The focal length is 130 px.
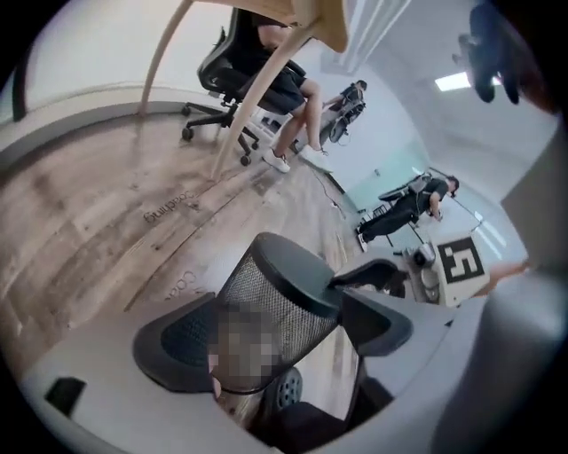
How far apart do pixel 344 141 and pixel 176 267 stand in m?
3.415

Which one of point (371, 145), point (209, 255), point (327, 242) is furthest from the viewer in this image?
point (371, 145)

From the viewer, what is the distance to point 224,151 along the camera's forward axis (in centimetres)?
45.3

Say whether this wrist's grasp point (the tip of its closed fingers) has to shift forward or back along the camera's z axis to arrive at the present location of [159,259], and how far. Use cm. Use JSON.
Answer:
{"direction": "forward", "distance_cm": 16.7}

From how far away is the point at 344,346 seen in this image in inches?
21.03

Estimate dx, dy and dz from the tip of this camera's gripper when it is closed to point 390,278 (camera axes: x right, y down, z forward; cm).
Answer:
(14.4, 1.8, 4.0)

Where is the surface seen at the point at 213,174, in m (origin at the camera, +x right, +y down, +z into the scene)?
(-0.297, -0.237, 0.531)

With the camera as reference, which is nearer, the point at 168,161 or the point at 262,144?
the point at 168,161

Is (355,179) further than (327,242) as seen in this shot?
Yes

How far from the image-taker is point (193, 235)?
0.380 meters

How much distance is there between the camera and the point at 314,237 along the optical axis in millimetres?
924

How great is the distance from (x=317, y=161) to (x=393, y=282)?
848 mm

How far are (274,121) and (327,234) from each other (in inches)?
114.20

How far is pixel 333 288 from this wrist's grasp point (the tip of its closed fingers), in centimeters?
8.8

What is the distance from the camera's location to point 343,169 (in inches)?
113.30

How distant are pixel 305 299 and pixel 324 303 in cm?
2.1

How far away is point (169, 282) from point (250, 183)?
2.046 feet

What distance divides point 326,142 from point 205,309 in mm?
3357

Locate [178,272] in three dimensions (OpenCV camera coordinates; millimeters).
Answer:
(-274, 120, 299)

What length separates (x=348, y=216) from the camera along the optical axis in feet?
7.122

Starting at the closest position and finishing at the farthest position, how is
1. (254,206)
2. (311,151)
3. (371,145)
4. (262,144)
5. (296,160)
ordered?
1. (254,206)
2. (311,151)
3. (262,144)
4. (296,160)
5. (371,145)

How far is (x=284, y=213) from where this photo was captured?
0.821 meters

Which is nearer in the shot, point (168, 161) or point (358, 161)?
point (168, 161)

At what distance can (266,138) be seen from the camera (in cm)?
140.6

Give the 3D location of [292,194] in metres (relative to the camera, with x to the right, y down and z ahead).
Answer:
(0.092, -0.268, 1.052)

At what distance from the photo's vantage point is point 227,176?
642mm

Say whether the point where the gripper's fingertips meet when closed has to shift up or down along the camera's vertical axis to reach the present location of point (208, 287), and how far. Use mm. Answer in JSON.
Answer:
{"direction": "down", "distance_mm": 116}
